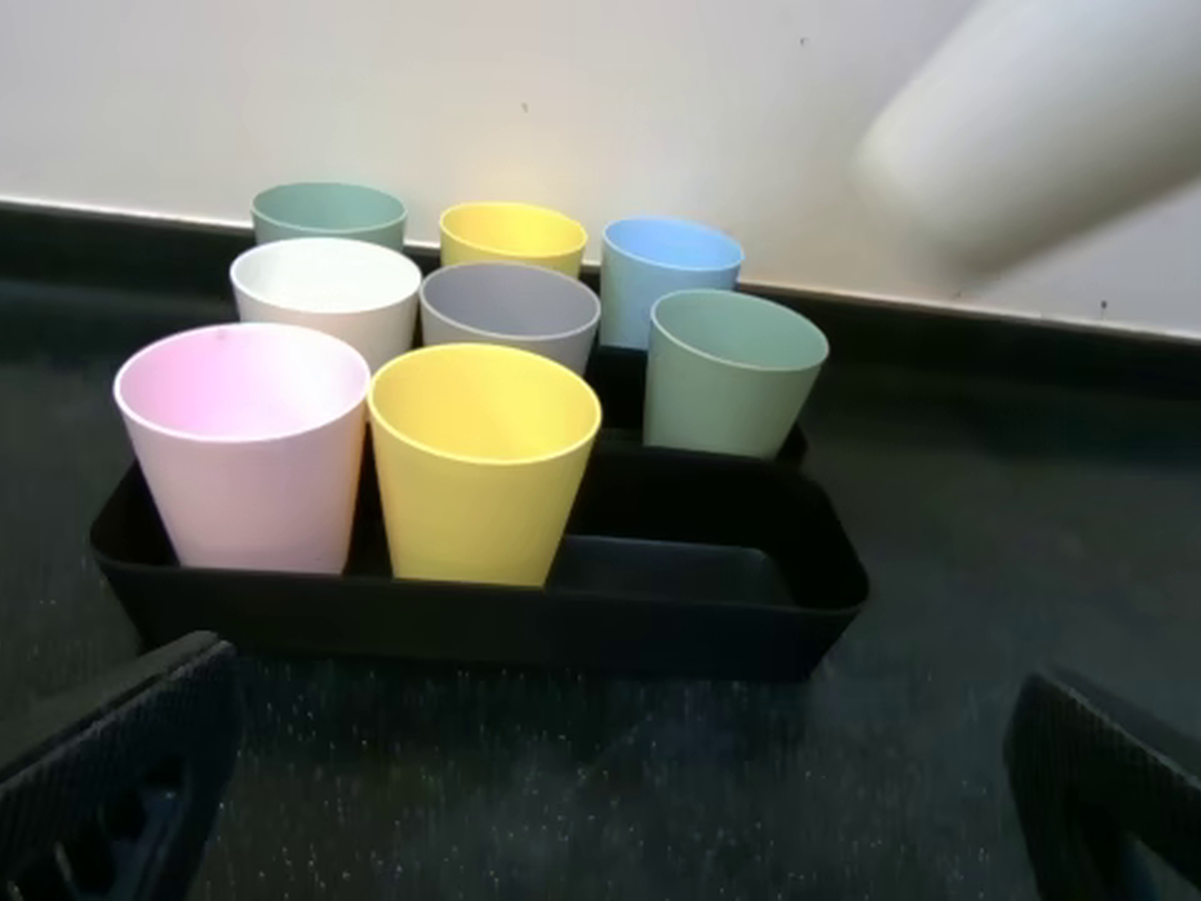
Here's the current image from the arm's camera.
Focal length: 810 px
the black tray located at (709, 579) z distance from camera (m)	0.33
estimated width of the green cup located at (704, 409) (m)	0.07
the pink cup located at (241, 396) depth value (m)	0.28
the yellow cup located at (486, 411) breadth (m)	0.06
